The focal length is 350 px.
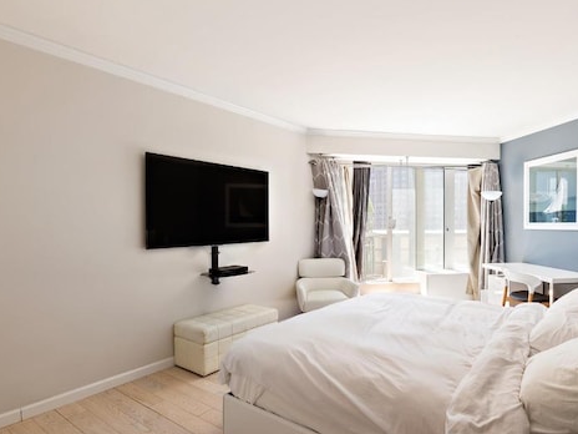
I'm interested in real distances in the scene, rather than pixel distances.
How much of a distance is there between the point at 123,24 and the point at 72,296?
77.3 inches

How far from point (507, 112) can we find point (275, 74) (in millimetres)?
2695

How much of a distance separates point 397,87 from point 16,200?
3.10 m

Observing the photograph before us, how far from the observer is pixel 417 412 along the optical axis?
4.47ft

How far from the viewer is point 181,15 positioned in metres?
2.30

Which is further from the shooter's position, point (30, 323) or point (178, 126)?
point (178, 126)

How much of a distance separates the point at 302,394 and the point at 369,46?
7.56 feet

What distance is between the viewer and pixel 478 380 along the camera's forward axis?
1.38 metres

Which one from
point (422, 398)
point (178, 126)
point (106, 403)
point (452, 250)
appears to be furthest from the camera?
point (452, 250)

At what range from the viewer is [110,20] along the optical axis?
242 centimetres

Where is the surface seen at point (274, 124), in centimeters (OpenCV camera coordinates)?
(-15, -115, 445)

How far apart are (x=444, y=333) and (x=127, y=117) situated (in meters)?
3.02

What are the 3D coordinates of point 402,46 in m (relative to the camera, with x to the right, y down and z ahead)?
(0.83, -1.21, 2.45)

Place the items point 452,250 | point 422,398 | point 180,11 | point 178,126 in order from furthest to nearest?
1. point 452,250
2. point 178,126
3. point 180,11
4. point 422,398

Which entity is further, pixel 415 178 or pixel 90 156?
pixel 415 178

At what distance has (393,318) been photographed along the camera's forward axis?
98.2 inches

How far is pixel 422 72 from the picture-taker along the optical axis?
284cm

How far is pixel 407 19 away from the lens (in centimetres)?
212

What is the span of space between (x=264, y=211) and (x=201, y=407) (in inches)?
87.0

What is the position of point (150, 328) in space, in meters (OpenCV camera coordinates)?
(-1.22, 1.01, 3.26)

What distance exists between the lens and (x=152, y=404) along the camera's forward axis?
267 centimetres

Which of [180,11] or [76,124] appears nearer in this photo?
[180,11]

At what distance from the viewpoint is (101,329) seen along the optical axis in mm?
2974
